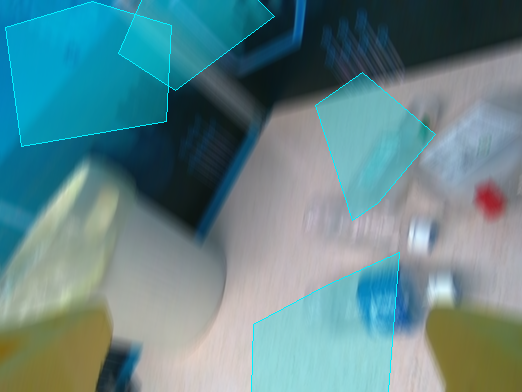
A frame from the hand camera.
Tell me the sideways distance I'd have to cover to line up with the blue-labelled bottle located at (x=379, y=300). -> 11.4 cm right
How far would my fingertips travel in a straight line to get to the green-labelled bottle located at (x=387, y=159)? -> 36.4 cm
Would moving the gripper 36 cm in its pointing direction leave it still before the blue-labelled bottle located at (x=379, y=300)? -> no
